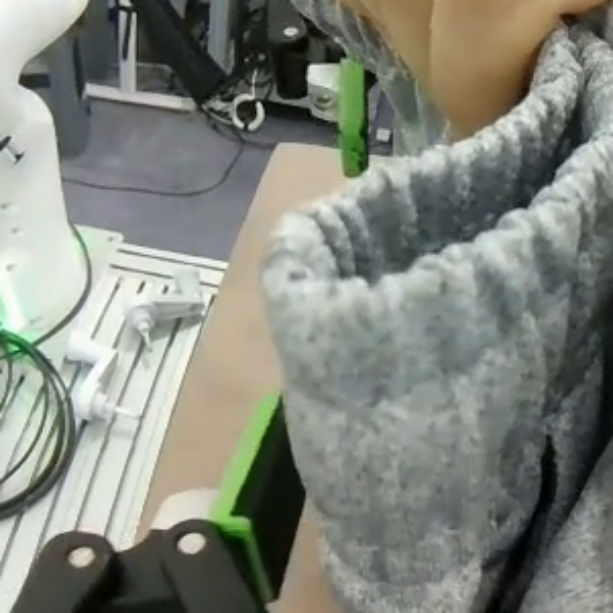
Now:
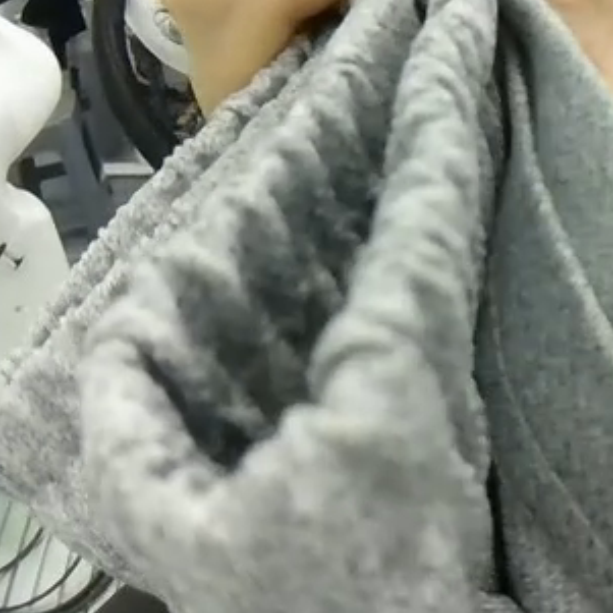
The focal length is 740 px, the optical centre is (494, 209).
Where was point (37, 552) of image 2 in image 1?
out of view
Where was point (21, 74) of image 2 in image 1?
out of view
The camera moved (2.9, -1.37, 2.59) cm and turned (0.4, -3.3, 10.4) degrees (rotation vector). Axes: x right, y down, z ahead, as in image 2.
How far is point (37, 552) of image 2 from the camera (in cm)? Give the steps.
Same point in image 1: out of view, so can't triangulate
Depth by eye ~ 55.8 cm
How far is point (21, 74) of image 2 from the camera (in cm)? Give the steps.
Same point in image 1: out of view, so can't triangulate
Depth by eye ~ 56.3 cm
